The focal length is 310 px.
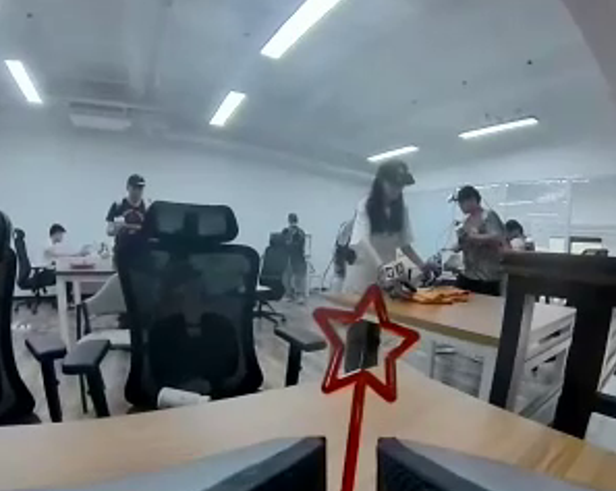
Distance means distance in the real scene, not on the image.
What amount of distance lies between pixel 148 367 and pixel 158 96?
17.273 ft

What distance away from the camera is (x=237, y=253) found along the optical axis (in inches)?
50.47

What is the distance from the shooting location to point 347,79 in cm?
468.2

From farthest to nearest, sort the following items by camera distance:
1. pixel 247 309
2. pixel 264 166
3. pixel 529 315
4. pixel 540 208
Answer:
pixel 264 166
pixel 540 208
pixel 247 309
pixel 529 315

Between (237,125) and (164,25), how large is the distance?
8.770ft

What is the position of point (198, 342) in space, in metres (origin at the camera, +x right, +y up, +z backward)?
(-0.423, -0.360, -1.137)

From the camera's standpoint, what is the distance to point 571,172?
3.960 metres

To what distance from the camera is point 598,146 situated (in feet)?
11.774

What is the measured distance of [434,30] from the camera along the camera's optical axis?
3.303 metres

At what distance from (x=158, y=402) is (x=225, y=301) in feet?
1.465

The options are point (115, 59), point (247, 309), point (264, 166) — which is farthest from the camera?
point (264, 166)

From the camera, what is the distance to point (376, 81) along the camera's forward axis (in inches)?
182.90

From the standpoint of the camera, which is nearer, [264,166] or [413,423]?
[413,423]

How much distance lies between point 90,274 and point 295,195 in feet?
14.664

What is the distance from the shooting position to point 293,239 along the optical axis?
4.623m

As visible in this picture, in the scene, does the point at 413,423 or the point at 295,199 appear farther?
the point at 295,199

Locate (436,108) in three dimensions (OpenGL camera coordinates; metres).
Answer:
(2.280, 2.574, -5.278)

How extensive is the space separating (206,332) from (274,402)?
0.757 meters

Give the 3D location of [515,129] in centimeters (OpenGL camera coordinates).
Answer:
(360.3, 218.6, -474.7)

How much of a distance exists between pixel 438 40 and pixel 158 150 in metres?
4.727

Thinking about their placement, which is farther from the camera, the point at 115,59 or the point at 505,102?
the point at 505,102

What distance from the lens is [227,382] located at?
1.149 meters

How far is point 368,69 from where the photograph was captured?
4339 mm
